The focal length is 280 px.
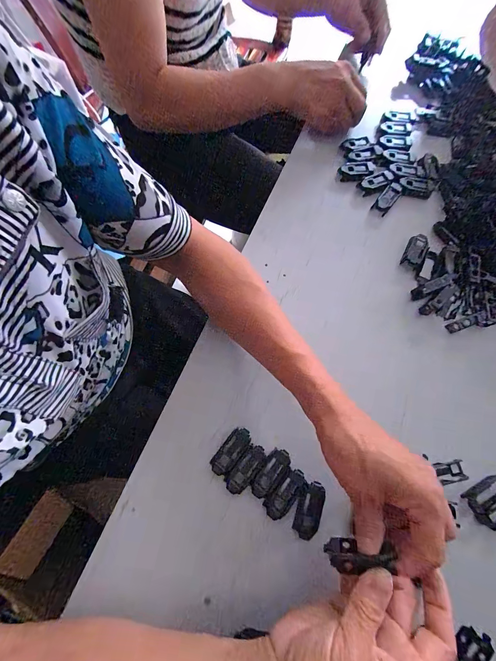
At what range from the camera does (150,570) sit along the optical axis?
27.5 centimetres

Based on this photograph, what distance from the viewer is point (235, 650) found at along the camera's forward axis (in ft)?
0.674

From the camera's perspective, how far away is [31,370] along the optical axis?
0.216 metres

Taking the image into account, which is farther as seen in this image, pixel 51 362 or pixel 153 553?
pixel 153 553

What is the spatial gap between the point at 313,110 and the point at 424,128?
0.604ft

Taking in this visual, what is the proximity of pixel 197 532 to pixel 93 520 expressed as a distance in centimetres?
23.9

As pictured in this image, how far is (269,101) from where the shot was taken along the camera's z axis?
15.79 inches

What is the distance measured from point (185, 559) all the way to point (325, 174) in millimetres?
510

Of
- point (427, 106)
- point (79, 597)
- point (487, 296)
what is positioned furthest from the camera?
point (427, 106)

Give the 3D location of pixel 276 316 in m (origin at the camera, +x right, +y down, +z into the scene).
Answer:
(0.026, -0.013, 0.250)

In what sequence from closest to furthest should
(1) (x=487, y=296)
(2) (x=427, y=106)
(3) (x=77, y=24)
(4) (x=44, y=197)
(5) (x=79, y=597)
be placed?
(4) (x=44, y=197) < (5) (x=79, y=597) < (1) (x=487, y=296) < (3) (x=77, y=24) < (2) (x=427, y=106)

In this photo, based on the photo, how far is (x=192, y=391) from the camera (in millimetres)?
325

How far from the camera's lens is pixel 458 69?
1.522ft

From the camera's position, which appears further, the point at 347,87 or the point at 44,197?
the point at 347,87

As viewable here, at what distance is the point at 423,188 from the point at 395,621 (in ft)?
1.569

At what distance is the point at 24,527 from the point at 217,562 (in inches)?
12.80

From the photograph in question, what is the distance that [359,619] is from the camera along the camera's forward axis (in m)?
0.182

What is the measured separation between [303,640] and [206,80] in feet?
1.979

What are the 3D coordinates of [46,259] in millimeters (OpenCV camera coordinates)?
(-141, -50, 195)

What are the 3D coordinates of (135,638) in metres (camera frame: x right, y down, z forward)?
(-0.088, 0.242, 0.218)

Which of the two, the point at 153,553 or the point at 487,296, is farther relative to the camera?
the point at 487,296

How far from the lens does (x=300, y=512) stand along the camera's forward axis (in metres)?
0.273

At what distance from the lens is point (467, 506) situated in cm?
28.4
